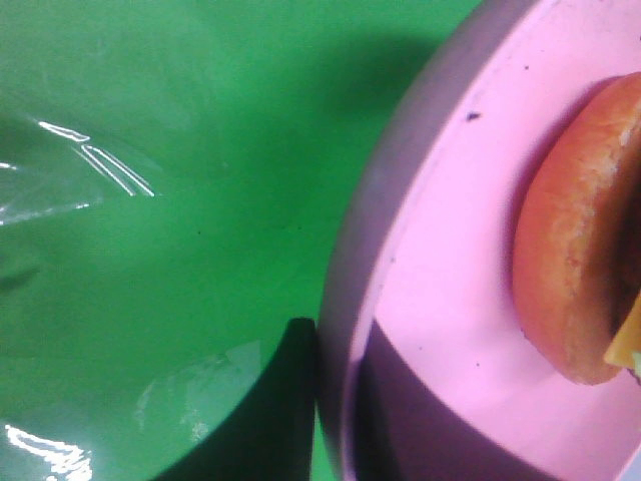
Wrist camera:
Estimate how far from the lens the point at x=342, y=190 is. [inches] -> Approximately 9.8 inches.
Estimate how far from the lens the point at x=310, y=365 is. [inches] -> Approximately 3.8 inches.
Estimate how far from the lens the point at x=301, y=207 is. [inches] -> Approximately 9.4 inches.
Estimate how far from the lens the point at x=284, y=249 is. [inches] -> Approximately 9.4 inches.
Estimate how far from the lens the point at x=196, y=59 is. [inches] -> Approximately 7.3 inches.
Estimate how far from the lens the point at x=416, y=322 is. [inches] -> Approximately 5.2 inches.
